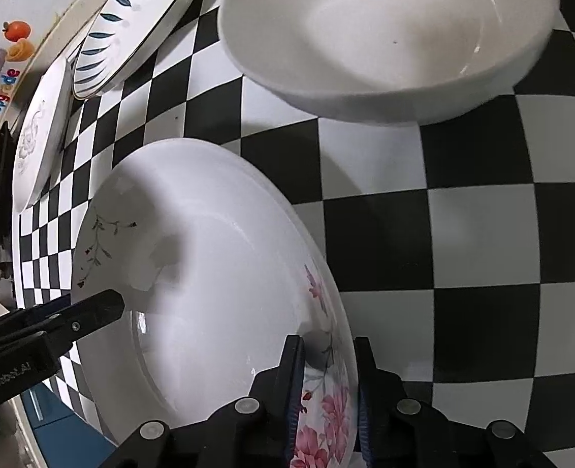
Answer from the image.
Query: Tell me how far into the scene the plate seen at (206, 266) sits, measured from the camera. Tell me briefly.
Result: Roughly 155 mm from the viewpoint.
Query: The white bowl seen at (389, 17) is how far from the camera? Answer in a sentence.
Result: I'd say 120 mm.
Query: what depth is the spot at pixel (447, 439) at
Tell me briefly.
Result: Around 53 mm.
Query: Say the depth of the spot at pixel (354, 167). Tell me briefly.
Result: Around 126 mm.
Query: Figure out the depth difference between the spot at pixel (234, 275) and the closer spot at pixel (514, 395)
Tell me briefly.
Result: Approximately 56 mm.
Query: Distance from the plate seen at (206, 266) to the white bowl seen at (389, 17)? Tell me briefly.
Result: Looks like 154 mm.
